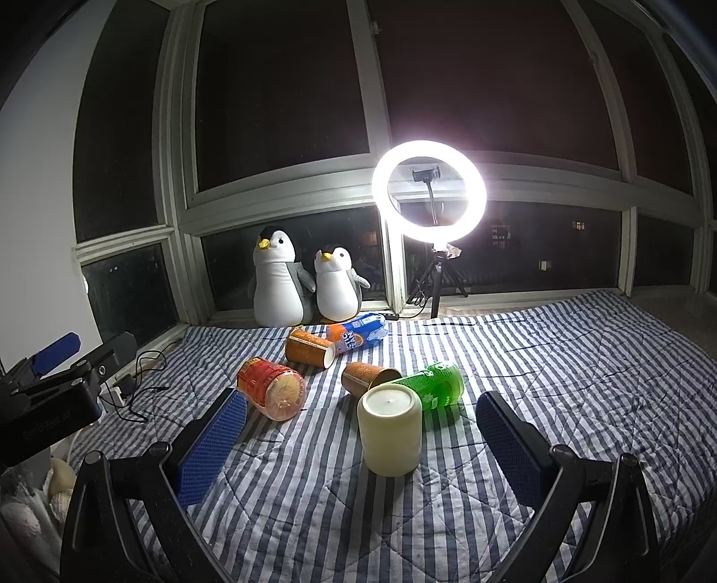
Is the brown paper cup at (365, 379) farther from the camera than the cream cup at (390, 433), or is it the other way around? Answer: Of the brown paper cup at (365, 379) and the cream cup at (390, 433), the camera is farther from the brown paper cup.
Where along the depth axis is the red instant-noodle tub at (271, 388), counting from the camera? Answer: The red instant-noodle tub at (271, 388) has a depth from the camera of 15.3 inches.
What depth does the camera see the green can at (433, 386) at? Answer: Measured from the camera, the green can at (433, 386) is 14.9 inches away.
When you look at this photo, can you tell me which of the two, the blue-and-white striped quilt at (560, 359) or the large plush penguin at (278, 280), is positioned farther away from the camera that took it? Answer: For the blue-and-white striped quilt at (560, 359) versus the large plush penguin at (278, 280), the deeper object is the large plush penguin.
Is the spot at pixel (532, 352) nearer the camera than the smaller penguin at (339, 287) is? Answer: yes
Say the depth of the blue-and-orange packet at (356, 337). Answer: From the lens, the blue-and-orange packet at (356, 337) is about 23.6 inches away.
